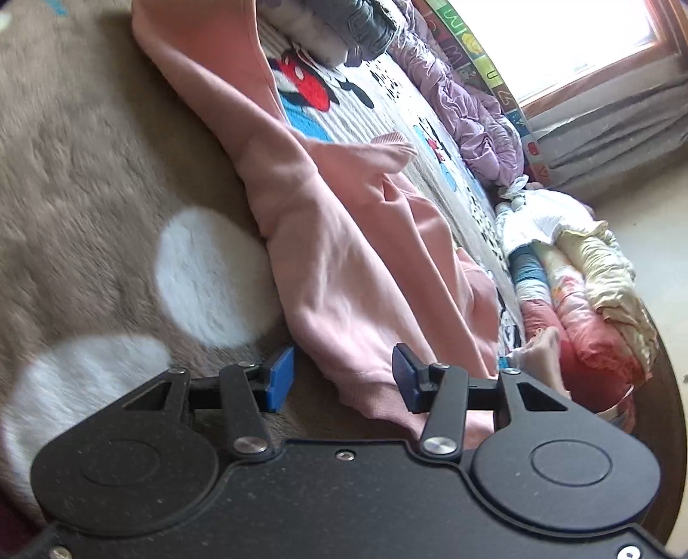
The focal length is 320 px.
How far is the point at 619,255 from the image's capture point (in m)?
0.822

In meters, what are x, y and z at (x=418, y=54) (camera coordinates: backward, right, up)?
(-1.096, 0.310, 0.944)

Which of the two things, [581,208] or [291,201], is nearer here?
[291,201]

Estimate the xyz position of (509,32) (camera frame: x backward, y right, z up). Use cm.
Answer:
(-120.0, 90.8, 134.9)

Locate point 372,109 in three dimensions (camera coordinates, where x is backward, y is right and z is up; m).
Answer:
(-0.435, 0.041, 0.252)

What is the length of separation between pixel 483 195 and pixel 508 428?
51.83 inches

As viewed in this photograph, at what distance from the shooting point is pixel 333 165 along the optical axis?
0.207m

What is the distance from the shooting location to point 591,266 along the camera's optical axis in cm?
73.7

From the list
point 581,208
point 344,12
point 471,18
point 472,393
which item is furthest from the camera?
point 471,18

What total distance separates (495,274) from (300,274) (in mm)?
664

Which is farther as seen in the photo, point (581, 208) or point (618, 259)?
point (581, 208)

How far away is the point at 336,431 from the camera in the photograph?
0.158m

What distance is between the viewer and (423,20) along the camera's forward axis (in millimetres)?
1166

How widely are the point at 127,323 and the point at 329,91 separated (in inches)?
13.41

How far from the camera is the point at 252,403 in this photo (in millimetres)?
75

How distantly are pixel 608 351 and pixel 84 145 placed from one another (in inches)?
38.85

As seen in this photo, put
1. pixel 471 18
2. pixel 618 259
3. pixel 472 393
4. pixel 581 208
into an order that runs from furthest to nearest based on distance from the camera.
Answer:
pixel 471 18
pixel 581 208
pixel 618 259
pixel 472 393

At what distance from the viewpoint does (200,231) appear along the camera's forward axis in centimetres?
13.7

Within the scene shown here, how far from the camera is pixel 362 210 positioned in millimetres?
214

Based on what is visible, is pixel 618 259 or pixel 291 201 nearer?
pixel 291 201

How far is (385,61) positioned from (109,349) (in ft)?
3.545

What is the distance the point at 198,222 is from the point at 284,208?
0.142ft

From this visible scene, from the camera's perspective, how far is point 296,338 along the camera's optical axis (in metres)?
0.143
